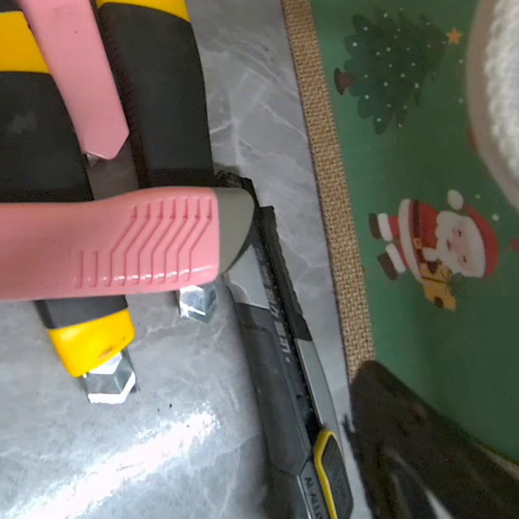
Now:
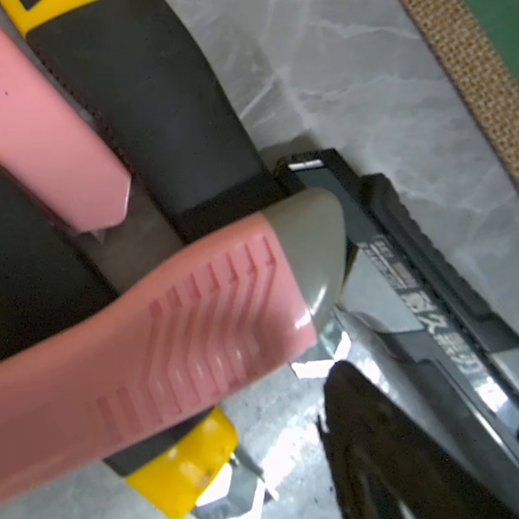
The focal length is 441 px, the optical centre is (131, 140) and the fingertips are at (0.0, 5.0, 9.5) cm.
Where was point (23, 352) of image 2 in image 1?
[30, 203]
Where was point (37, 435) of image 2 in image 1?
[26, 259]
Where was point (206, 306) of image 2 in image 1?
[164, 226]
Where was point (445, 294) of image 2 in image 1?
[284, 295]
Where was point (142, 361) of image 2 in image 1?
[115, 240]
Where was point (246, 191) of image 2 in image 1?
[197, 175]
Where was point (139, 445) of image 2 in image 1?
[82, 302]
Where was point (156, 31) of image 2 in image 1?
[186, 50]
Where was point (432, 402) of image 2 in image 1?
[255, 359]
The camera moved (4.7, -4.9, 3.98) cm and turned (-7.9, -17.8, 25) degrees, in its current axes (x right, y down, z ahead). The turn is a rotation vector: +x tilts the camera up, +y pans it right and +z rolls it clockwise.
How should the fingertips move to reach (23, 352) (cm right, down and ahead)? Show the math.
Match in image 1: (30, 203)
Lens distortion: small
With the camera's turn undone = (30, 203) rotated by (7.9, 17.8, -25) degrees = (187, 149)
Shift in y = 149 − 352 = -203 px
Pixels from centre = 149 − 140 = 9 px
Depth = (focal length × move down − pixels from centre × move ahead) / shift = (441 × (-4.9) − 9 × 3.98) / (-203) = (-2160.9 − 35.82) / (-203) = -2196.72 / (-203) = 10.8 cm
Right of the camera ≈ -2.6 cm
Down from the camera ≈ 4.9 cm
From the fingertips = (right, down, depth) − fingertips = (-2.6, 4.9, 10.8) − (0.0, 5.0, 9.5) = (-2.6, -0.1, 1.3) cm
Is that point where the fingertips would close? maybe
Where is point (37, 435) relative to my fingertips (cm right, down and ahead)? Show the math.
Match in image 1: (26, 259)
Lens distortion: small
With the camera's turn undone = (26, 259) rotated by (7.9, 17.8, -25) degrees = (207, 199)
Shift in y = 199 − 435 = -236 px
Pixels from centre = 199 − 140 = 59 px
Depth = (focal length × move down − pixels from centre × move ahead) / shift = (441 × (-4.9) − 59 × 3.98) / (-236) = (-2160.9 − 234.82) / (-236) = -2395.72 / (-236) = 10.2 cm
Right of the camera ≈ -2.2 cm
Down from the camera ≈ 6.4 cm
From the fingertips = (right, down, depth) − fingertips = (-2.2, 6.4, 10.2) − (0.0, 5.0, 9.5) = (-2.2, 1.4, 0.7) cm
Is that point where the fingertips would close? maybe
